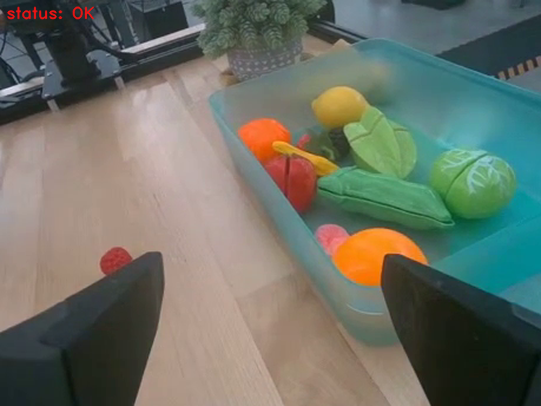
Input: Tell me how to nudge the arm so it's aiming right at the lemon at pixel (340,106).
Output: Right by 8.1 cm, up by 2.0 cm.
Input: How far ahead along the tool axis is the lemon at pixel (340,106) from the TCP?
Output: About 27.2 cm.
